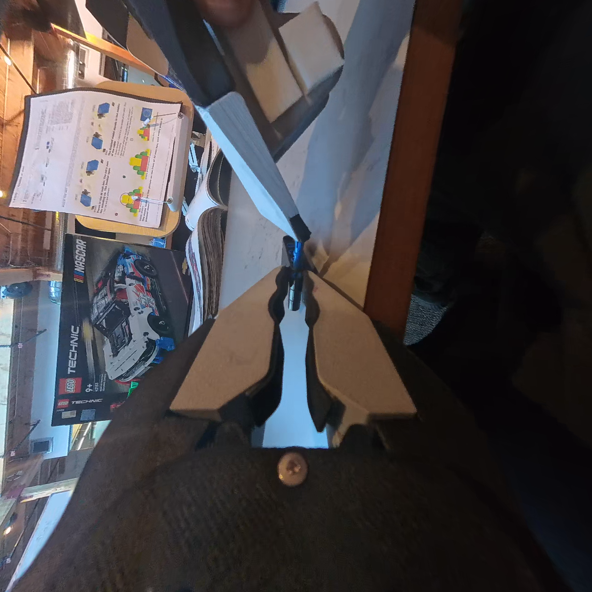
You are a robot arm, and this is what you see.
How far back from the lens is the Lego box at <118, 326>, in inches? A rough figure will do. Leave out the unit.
24

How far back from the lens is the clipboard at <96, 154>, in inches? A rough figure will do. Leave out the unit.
22

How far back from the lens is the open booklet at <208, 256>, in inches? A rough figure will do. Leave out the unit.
14

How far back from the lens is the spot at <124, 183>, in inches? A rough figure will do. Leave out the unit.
22

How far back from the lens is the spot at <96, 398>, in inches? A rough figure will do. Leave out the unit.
24

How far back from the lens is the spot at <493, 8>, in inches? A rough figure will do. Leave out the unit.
6

